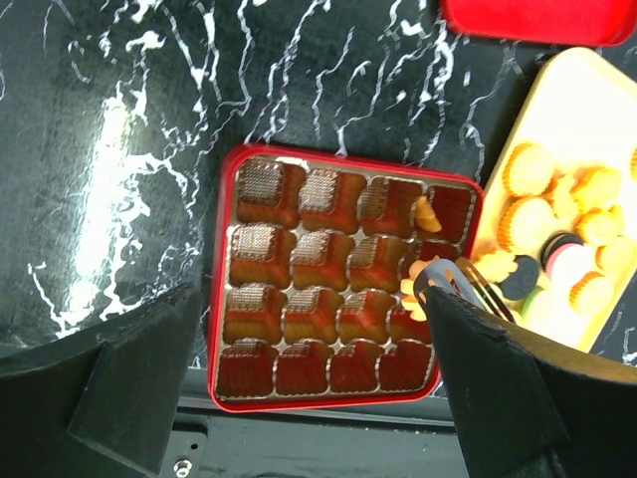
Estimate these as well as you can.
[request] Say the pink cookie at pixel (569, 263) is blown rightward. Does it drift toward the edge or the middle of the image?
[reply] The edge.
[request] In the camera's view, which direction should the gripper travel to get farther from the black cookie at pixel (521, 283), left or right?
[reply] Left.
